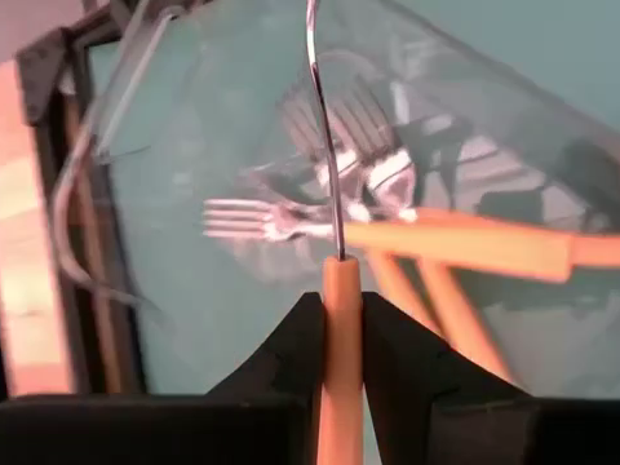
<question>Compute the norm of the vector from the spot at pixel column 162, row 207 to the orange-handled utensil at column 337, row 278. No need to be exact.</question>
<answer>roughly 23 centimetres</answer>
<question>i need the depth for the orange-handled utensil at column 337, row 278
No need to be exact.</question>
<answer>roughly 10 centimetres</answer>
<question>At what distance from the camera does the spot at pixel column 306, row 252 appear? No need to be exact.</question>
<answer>roughly 25 centimetres</answer>
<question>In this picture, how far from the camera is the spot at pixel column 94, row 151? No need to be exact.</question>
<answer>roughly 32 centimetres</answer>
